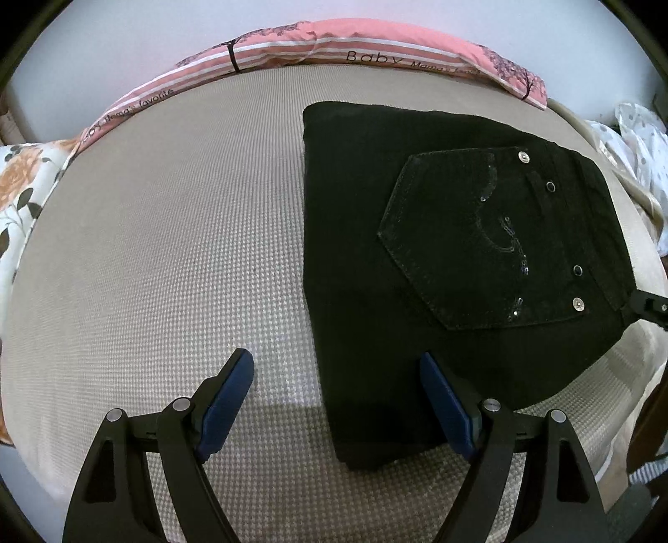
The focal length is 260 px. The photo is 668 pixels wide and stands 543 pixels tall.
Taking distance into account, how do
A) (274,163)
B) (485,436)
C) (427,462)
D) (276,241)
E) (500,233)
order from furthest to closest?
(274,163), (276,241), (500,233), (427,462), (485,436)

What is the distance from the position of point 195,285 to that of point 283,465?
0.402 ft

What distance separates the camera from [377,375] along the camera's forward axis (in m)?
0.115

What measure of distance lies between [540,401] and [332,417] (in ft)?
0.397

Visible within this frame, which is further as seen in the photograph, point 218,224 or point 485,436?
point 218,224

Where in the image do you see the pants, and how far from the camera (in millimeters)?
(417, 292), 128 millimeters

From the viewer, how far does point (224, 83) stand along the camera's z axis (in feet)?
0.946

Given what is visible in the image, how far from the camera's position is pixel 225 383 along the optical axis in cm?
8.5

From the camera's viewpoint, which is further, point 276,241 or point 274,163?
point 274,163

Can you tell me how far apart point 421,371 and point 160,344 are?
0.154m

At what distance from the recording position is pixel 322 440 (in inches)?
4.55

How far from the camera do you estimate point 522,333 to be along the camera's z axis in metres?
0.116

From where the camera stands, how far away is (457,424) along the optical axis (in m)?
0.068

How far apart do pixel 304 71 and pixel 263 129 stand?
0.595ft

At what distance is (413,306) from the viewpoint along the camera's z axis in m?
0.126

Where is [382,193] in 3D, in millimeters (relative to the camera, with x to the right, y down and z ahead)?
(28, -53, 142)

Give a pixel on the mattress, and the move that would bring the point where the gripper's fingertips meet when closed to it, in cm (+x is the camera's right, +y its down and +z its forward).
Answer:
(167, 250), offset (-12.7, -6.0, 3.5)

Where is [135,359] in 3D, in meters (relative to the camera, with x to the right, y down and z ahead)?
(-0.135, 0.051, 0.130)

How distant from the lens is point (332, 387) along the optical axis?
0.118 meters
